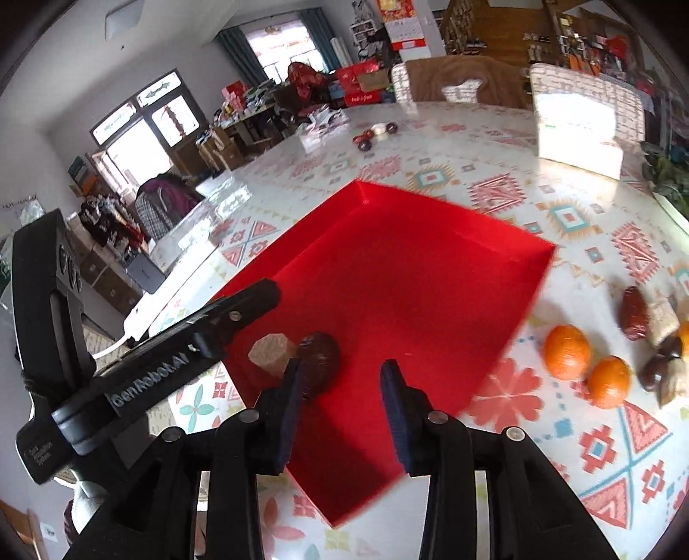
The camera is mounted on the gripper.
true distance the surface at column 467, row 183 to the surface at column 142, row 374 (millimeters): 351
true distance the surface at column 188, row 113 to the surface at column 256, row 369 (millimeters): 5610
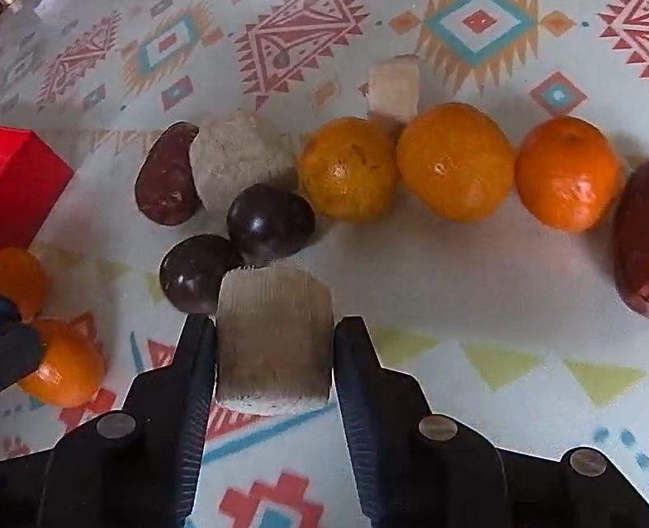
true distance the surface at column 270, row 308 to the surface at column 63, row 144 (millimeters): 216
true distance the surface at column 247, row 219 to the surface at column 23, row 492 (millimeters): 108
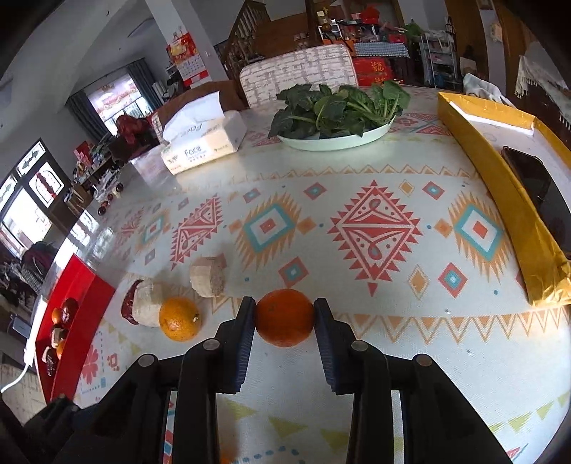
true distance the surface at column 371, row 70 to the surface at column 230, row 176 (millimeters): 1985
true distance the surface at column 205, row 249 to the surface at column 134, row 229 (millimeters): 190
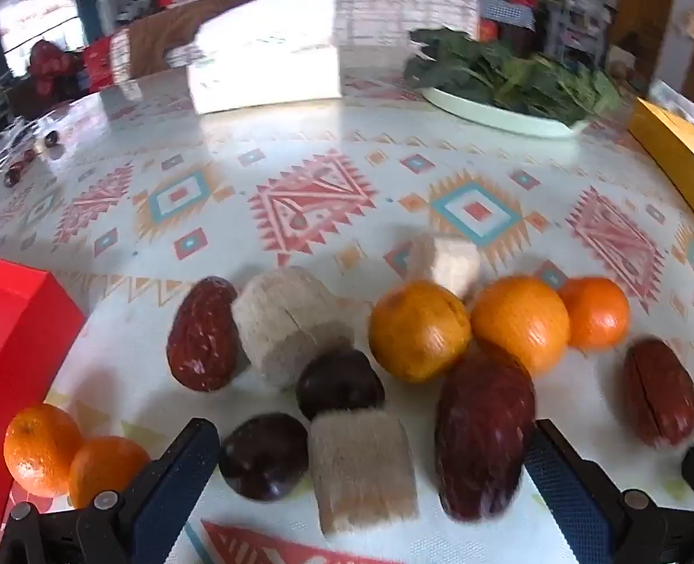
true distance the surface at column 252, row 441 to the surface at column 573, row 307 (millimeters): 116
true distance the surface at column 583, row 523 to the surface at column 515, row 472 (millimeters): 26
